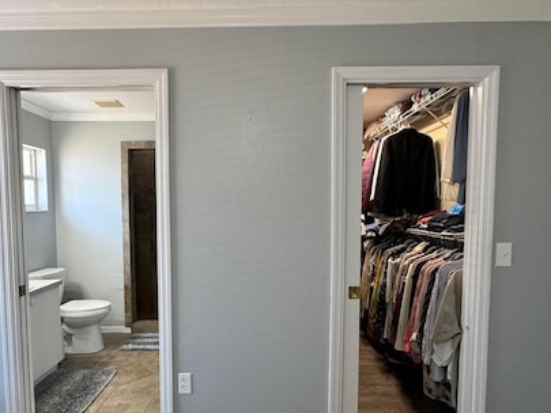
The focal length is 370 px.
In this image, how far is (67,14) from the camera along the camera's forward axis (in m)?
1.86

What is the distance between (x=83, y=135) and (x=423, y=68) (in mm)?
3380

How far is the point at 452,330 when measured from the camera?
210 centimetres

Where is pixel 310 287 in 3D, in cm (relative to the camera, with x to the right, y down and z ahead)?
(18, 43, 191)

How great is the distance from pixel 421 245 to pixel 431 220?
0.22 metres

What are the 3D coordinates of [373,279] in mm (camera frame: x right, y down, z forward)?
(851, 655, 3262)

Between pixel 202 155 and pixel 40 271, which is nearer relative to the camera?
pixel 202 155

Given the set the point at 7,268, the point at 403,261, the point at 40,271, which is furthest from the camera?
the point at 40,271

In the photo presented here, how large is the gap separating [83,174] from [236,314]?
2.84m

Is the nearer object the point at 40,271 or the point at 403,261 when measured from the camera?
the point at 403,261

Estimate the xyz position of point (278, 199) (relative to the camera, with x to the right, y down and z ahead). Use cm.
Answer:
(1, -3, 191)

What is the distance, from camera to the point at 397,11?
1.90m

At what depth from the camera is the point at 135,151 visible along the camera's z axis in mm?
3925

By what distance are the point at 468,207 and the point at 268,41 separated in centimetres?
134

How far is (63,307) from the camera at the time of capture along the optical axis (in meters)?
3.21

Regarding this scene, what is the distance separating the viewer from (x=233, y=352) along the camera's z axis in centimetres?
190

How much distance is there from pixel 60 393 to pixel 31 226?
1.67m

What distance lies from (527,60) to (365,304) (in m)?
2.37

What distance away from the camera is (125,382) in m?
2.76

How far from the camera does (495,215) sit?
6.32ft

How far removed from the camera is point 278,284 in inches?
75.1

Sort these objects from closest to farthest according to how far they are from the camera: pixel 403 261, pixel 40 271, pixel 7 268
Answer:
1. pixel 7 268
2. pixel 403 261
3. pixel 40 271

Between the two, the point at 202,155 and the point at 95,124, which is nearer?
the point at 202,155
